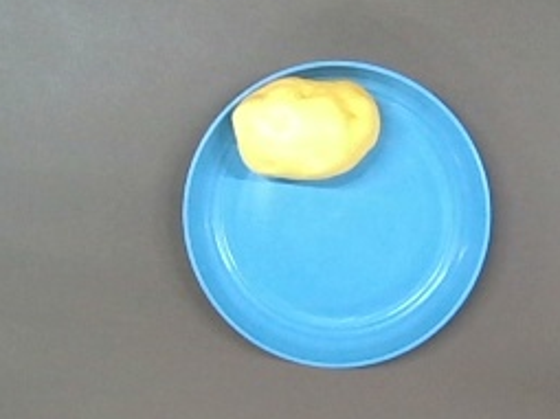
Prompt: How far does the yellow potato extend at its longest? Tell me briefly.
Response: Best guess, 3.5 in.

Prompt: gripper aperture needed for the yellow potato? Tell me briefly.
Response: roughly 2.4 in

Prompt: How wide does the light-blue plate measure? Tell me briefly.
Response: About 7.9 in, judging by the image.

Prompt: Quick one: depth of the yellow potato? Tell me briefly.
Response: 20.1 in or so.

